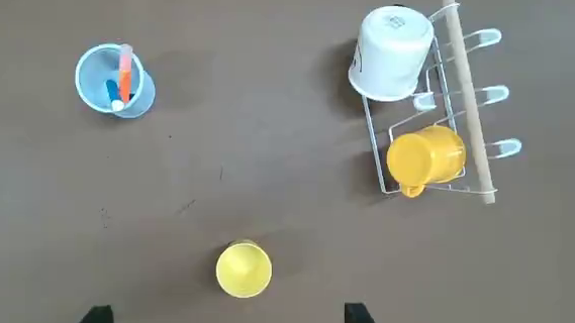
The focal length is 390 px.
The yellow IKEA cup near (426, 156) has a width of 0.094 metres.
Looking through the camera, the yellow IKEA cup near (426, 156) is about 0.457 metres away.
